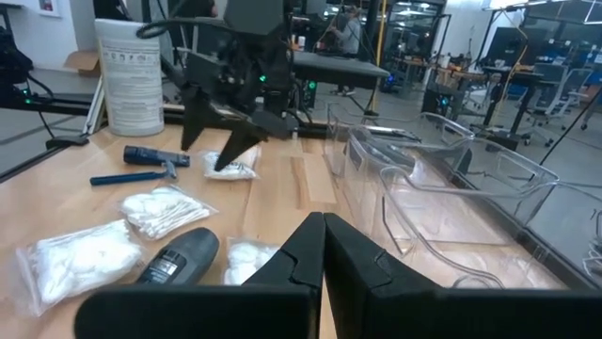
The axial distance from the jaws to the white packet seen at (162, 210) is 22.8 cm.
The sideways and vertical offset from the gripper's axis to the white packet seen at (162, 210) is 17.4 cm to the left and 11.6 cm down.
